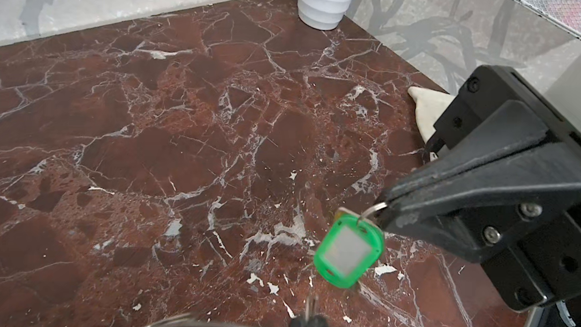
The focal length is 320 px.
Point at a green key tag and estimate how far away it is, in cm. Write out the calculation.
Location: (352, 246)
Edges: (324, 238), (372, 263)
Size in the image = √((372 - 324)² + (263 - 238)²) = 54 px
Real size ≈ 2.1 cm
Depth = focal length × real size / size in the image = 320 × 2.1 / 54 = 12.4 cm
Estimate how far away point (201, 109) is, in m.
0.460
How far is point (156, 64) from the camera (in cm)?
49.3
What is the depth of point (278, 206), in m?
0.393
